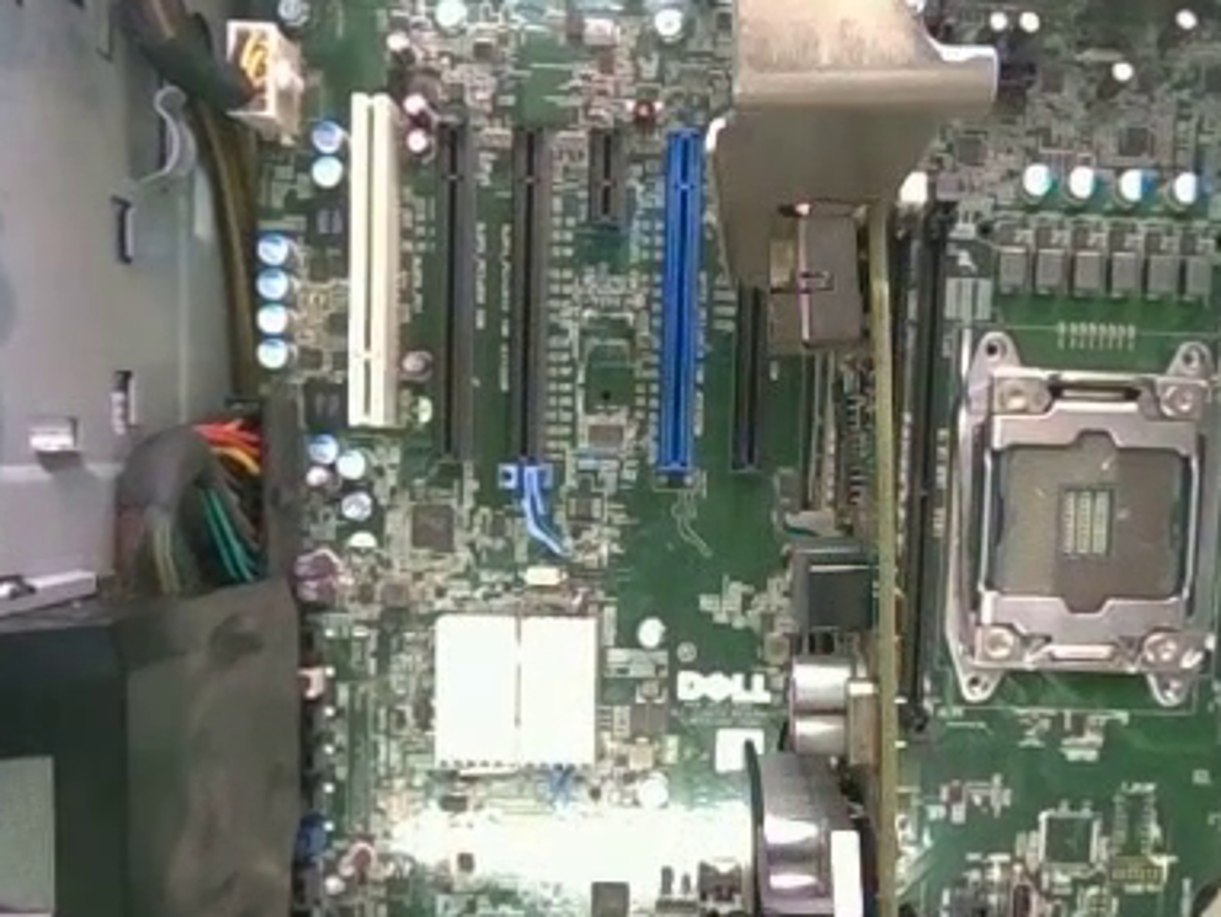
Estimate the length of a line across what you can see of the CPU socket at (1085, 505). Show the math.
Real span ≈ 8.3 cm
Edge pixels: (1077, 668), (1092, 371)
Span in the image = √((1092 − 1077)² + (668 − 371)²) = 297 px
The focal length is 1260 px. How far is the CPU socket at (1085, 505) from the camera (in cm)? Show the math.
Depth = focal length × real span / span in the image = 1260 × 8.3 / 297 = 35.2 cm
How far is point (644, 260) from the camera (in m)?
0.34
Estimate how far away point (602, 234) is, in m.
0.34
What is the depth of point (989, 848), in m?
0.36
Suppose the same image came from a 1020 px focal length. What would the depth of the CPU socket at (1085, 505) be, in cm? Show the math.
Depth = focal length × real span / span in the image = 1020 × 8.3 / 297 = 28.5 cm
